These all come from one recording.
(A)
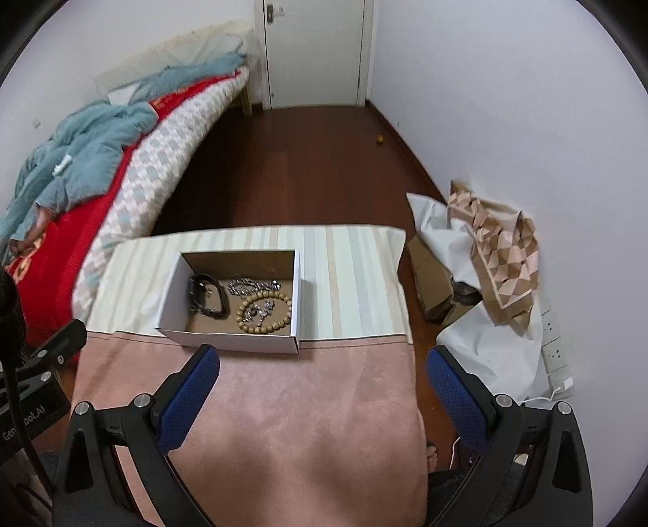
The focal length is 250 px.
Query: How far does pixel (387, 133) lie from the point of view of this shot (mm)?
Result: 1566 millimetres
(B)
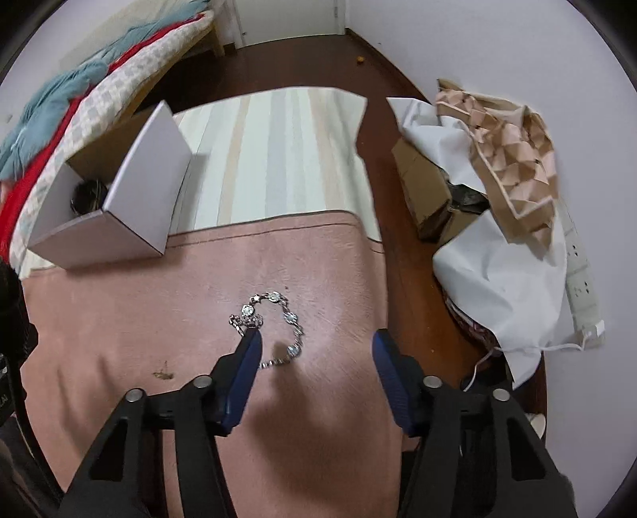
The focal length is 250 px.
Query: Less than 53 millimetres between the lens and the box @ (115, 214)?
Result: no
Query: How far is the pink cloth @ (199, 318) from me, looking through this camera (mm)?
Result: 149 millimetres
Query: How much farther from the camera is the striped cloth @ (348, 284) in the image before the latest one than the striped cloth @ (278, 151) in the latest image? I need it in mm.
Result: 175 millimetres
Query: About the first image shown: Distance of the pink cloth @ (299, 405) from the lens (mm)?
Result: 276 millimetres
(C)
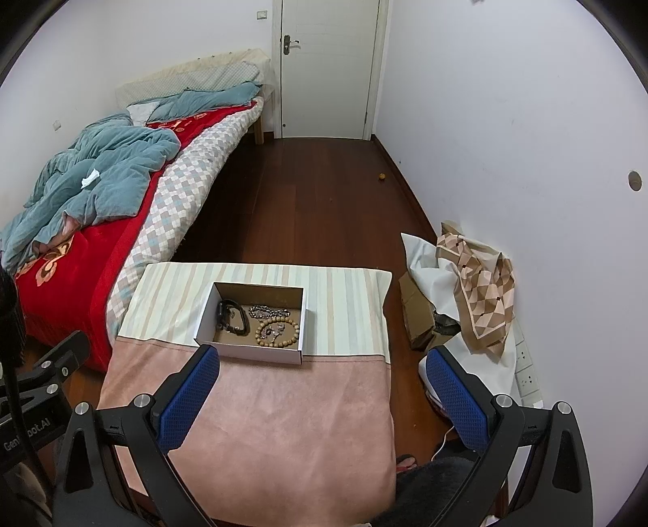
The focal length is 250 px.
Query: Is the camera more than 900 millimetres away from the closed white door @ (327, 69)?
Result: yes
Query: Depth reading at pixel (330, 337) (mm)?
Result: 449 millimetres
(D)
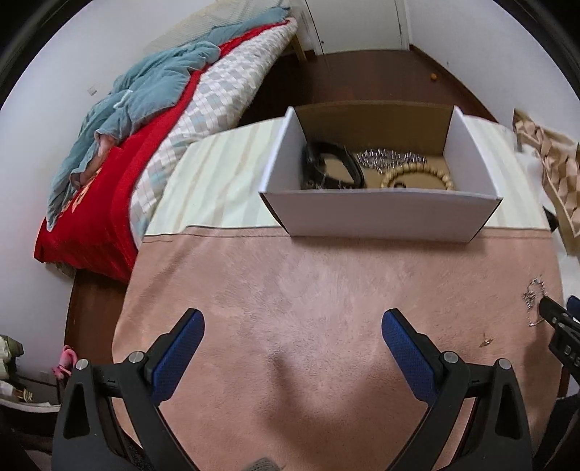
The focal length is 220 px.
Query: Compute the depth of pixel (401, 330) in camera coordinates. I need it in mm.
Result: 87 millimetres
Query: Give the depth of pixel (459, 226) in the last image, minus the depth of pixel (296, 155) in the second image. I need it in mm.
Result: -55 millimetres
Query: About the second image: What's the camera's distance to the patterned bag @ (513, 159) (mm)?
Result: 357 millimetres
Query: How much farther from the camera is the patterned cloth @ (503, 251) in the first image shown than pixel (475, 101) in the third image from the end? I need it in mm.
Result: 133 millimetres
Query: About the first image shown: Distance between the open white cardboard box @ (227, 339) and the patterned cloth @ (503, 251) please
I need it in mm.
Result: 705 millimetres
